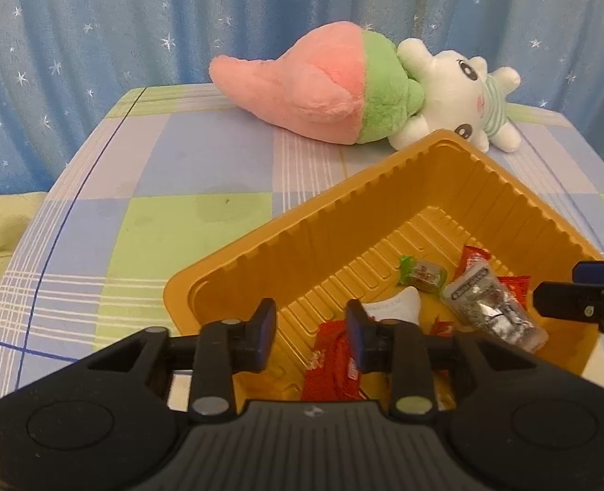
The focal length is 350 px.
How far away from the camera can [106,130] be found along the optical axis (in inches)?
16.25

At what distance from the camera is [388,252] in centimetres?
28.6

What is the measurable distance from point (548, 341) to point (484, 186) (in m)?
0.14

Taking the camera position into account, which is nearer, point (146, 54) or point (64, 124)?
point (146, 54)

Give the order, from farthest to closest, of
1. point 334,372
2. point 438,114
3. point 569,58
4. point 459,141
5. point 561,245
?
point 569,58
point 438,114
point 459,141
point 561,245
point 334,372

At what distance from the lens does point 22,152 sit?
658 mm

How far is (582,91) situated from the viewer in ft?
1.82

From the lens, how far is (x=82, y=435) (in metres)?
0.05

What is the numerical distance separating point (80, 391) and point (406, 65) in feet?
1.25

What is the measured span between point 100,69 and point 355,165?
0.51 metres

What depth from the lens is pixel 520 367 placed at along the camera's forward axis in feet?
0.23

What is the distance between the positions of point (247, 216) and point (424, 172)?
0.538 feet

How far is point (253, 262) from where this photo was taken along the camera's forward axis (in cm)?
21.5

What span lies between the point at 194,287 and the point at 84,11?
56.3 centimetres

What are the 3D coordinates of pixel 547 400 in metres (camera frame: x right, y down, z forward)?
(0.050, 0.033, 0.053)

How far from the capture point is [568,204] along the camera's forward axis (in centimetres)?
33.6

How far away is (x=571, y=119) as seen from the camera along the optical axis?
62.2cm

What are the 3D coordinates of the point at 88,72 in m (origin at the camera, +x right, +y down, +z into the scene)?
(-0.410, -0.317, 0.506)

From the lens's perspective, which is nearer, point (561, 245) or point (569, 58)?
point (561, 245)

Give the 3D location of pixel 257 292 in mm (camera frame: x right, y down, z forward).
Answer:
(-30, 32, 232)

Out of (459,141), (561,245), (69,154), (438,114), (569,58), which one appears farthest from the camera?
(69,154)

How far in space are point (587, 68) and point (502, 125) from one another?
0.47 metres

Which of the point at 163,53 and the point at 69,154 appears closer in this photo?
the point at 163,53
